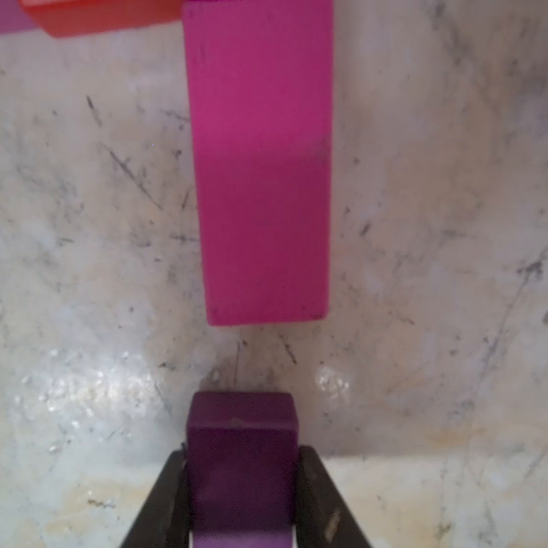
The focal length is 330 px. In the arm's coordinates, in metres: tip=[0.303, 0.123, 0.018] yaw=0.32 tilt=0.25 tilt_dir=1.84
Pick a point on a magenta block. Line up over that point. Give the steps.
Magenta block: at (262, 162)
Where the gripper would land: (239, 478)
Error right in the image ≈ 0.004 m
Error up in the image ≈ 0.080 m
Image right, in the arm's axes = (cos(yaw), sin(yaw)) = (cos(0.32), sin(0.32)) = (0.949, 0.315)
Image up, in the arm's axes = (-sin(yaw), cos(yaw)) = (-0.315, 0.949)
Move = error right × image right + error up × image up = 0.004 × (0.949, 0.315) + 0.080 × (-0.315, 0.949) = (-0.021, 0.077) m
Goal = tip + move = (0.303, 0.123) + (-0.021, 0.077) = (0.282, 0.200) m
Distance to move = √((-0.021)² + 0.077²) = 0.080 m
Lined up to begin with (within 0.02 m)? 0.080 ≥ 0.02, so no
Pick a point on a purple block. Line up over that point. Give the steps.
Purple block: at (241, 422)
Where the gripper would land: (239, 478)
Error right in the image ≈ 0.000 m
Error up in the image ≈ 0.019 m
Image right, in the arm's axes = (cos(yaw), sin(yaw)) = (cos(0.32), sin(0.32)) = (0.949, 0.315)
Image up, in the arm's axes = (-sin(yaw), cos(yaw)) = (-0.315, 0.949)
Move = error right × image right + error up × image up = 0.000 × (0.949, 0.315) + 0.019 × (-0.315, 0.949) = (-0.006, 0.018) m
Goal = tip + move = (0.303, 0.123) + (-0.006, 0.018) = (0.297, 0.141) m
Distance to move = √((-0.006)² + 0.018²) = 0.019 m
Lined up to begin with (within 0.02 m)? 0.019 < 0.02, so yes
